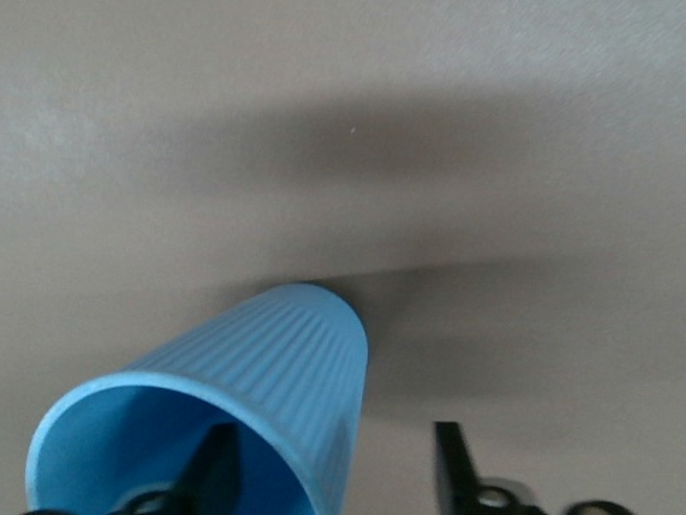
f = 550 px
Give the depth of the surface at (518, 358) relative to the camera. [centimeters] roughly 22.2 cm
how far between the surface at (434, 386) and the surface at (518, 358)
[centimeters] roughly 3.8 cm
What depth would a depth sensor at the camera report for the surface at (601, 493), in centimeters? roughly 23.0 cm
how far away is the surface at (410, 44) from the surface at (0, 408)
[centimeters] roughly 27.7 cm
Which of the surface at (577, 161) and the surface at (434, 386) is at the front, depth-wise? the surface at (577, 161)
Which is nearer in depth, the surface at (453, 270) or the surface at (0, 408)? the surface at (453, 270)
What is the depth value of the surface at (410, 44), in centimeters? roughly 19.8 cm
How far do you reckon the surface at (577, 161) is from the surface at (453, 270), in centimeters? roughly 6.3 cm
